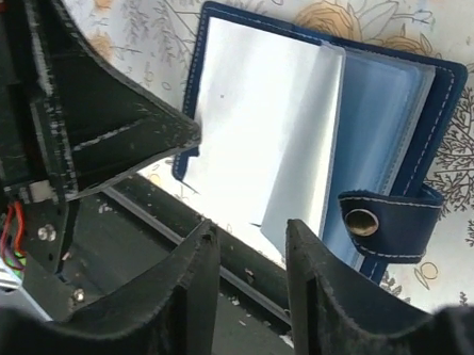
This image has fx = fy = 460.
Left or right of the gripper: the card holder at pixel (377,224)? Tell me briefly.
Hmm, right.
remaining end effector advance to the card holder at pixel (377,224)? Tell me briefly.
Around 0.012 metres to go.
